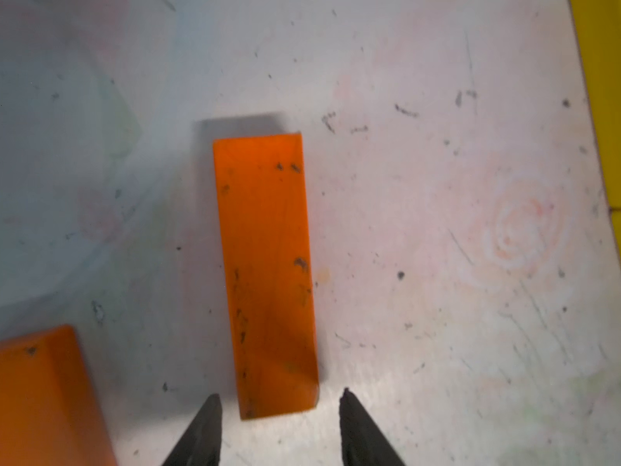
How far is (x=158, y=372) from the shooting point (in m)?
0.09

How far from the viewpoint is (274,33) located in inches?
3.67

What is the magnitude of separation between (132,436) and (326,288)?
89mm

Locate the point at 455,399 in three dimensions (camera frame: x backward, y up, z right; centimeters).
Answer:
(-11.6, -6.7, 6.1)

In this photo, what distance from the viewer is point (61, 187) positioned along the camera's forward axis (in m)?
0.08

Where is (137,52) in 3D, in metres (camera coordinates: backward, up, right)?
(-0.084, 0.056, -0.057)

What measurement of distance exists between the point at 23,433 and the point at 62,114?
0.09 metres

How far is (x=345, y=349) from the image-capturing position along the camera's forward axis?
104 millimetres

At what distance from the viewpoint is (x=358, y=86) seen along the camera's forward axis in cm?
10.1

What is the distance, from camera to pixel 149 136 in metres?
0.09

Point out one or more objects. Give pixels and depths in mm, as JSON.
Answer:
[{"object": "orange block", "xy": [266, 274], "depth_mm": 79}]

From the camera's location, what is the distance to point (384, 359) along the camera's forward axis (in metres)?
0.11

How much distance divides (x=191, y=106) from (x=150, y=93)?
0.54 inches

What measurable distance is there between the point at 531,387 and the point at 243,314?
133 millimetres

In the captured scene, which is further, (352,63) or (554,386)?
(554,386)

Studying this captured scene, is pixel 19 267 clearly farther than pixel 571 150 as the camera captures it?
No

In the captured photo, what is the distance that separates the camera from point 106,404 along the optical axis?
0.08 meters

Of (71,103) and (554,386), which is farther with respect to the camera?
(554,386)
